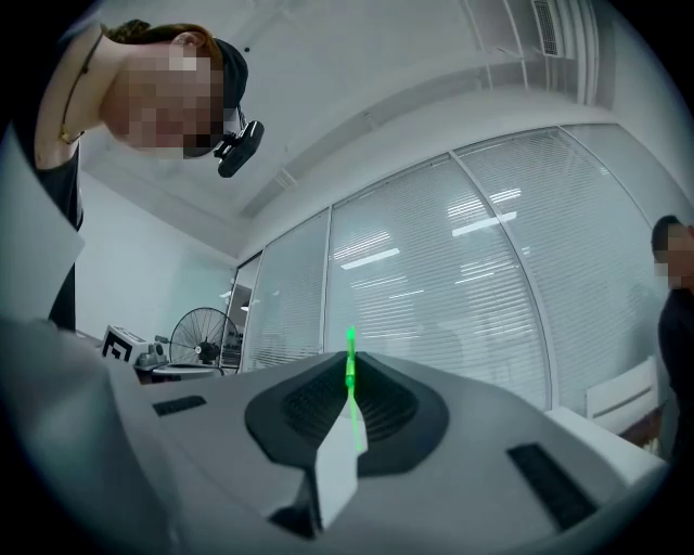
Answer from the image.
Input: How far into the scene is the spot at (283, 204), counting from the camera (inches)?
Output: 77.1in
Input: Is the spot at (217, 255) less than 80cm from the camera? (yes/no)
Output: no
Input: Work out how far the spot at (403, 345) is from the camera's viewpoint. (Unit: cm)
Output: 69.3cm
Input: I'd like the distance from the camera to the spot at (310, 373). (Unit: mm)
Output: 75mm
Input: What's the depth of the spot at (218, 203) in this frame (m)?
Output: 2.156m
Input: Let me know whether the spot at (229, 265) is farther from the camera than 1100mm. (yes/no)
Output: yes
